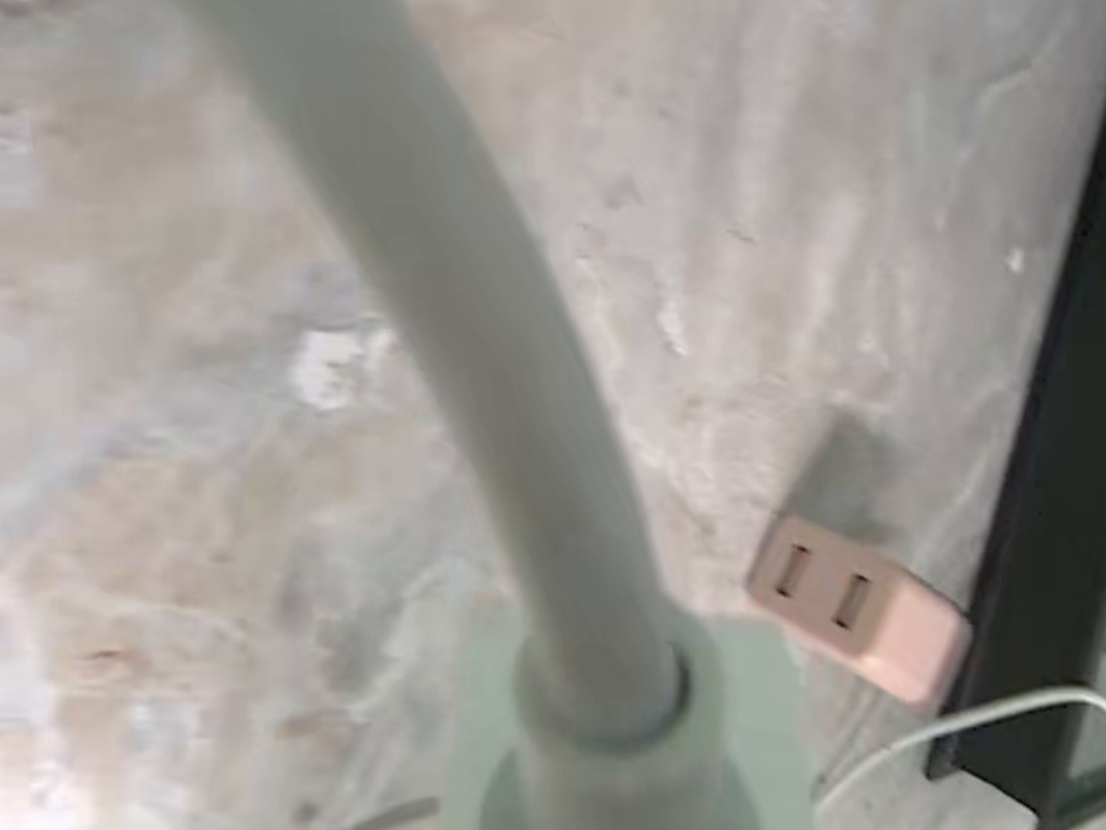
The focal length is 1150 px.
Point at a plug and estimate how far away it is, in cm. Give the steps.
Position in the image: (830, 585)
Opposite edges: (759, 547), (957, 664)
Size in the image = sqrt((957 - 759)^2 + (664 - 547)^2) = 230 px
True size: about 5.6 cm
Distance = focal length * true size / size in the image = 1150 * 5.6 / 230 = 28.0 cm
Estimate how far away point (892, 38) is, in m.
0.289
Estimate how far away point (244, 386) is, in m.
0.182
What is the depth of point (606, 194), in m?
0.230
